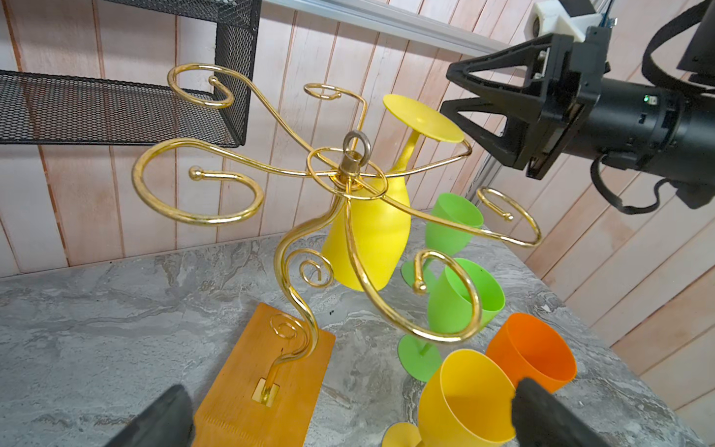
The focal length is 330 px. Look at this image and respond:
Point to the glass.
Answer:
(368, 239)

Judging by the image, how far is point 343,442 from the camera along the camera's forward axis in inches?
15.82

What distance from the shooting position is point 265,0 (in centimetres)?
38.8

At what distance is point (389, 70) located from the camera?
1.794 feet

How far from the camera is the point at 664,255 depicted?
0.655 meters

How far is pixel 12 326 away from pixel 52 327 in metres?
0.038

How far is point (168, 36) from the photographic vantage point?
0.359 metres

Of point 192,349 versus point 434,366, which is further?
point 434,366

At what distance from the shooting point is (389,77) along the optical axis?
0.554 meters

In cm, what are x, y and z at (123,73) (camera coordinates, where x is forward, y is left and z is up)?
(35.8, 26.1, 15.7)

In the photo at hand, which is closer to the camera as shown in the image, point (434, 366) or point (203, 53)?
point (203, 53)

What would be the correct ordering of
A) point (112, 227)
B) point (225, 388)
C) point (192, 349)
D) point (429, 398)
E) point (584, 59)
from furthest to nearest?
point (112, 227), point (192, 349), point (225, 388), point (429, 398), point (584, 59)

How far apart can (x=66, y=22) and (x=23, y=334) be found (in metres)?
0.318

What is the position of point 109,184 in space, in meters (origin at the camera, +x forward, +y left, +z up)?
(0.421, 0.320, 0.047)

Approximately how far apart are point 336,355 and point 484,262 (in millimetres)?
433

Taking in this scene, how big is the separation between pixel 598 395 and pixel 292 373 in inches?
20.96

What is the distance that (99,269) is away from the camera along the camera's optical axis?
448 mm

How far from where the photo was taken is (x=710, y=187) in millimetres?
231
